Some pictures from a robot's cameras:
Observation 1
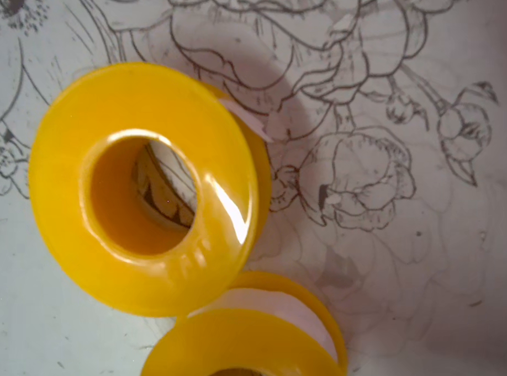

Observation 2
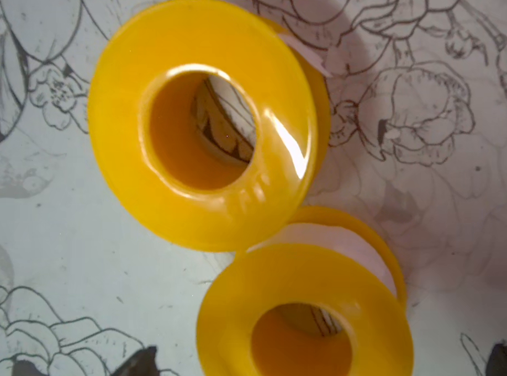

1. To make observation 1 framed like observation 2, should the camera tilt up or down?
down
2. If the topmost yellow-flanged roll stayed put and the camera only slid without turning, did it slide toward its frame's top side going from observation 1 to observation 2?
no
